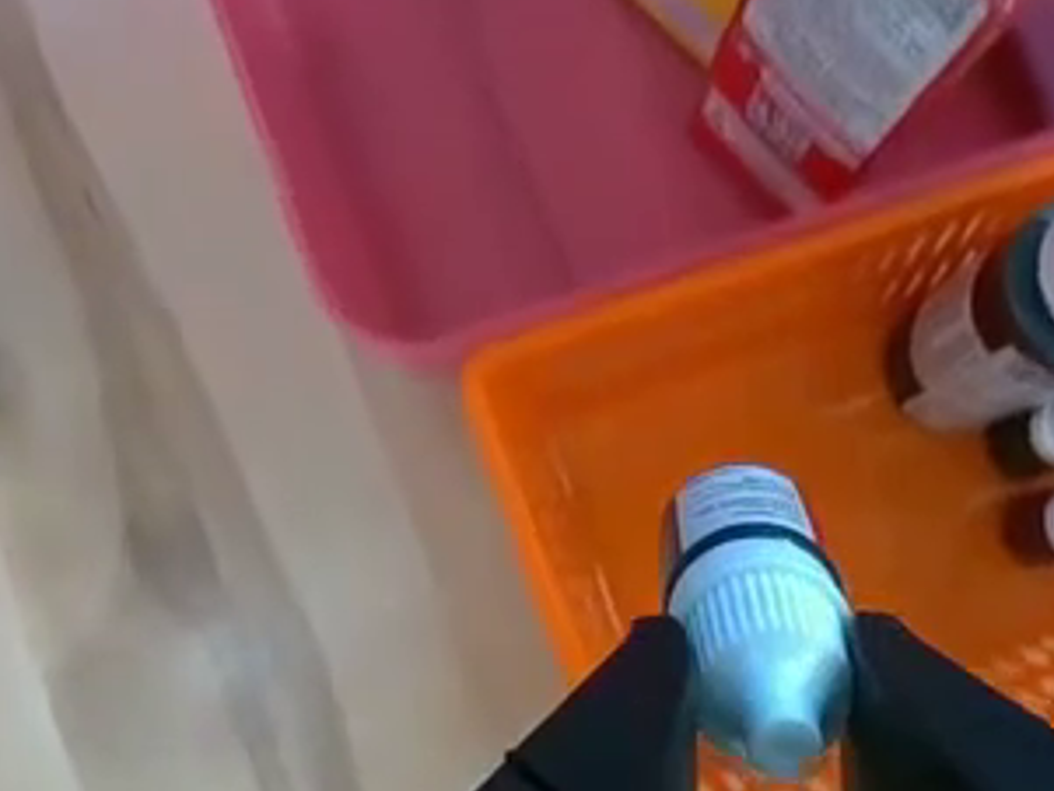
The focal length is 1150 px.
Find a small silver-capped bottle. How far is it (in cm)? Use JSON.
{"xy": [758, 603], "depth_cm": 10.3}
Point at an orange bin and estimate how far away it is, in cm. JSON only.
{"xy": [614, 526], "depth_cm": 27.5}
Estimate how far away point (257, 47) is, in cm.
26.9
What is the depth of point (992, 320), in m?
0.222
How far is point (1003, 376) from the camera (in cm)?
23.2
